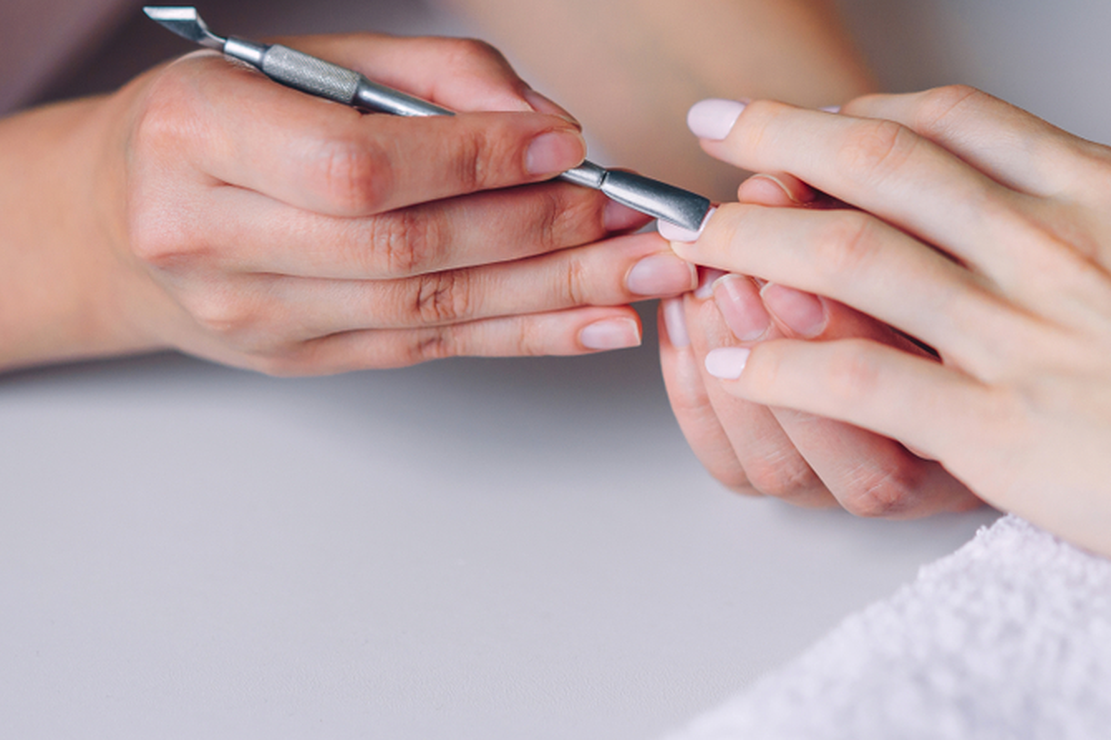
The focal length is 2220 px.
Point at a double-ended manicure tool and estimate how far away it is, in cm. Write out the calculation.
Pixel: (407, 105)
Endpoints: (143, 10), (705, 214)
Size in the image = sqrt((705 - 143)^2 + (214 - 10)^2) = 598 px
Physical size: about 12.0 cm
Distance from the camera = focal length * physical size / size in the image = 2220 * 12.0 / 598 = 44.5 cm
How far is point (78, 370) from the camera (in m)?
0.51
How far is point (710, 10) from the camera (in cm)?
56.4
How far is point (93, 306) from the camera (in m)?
0.48
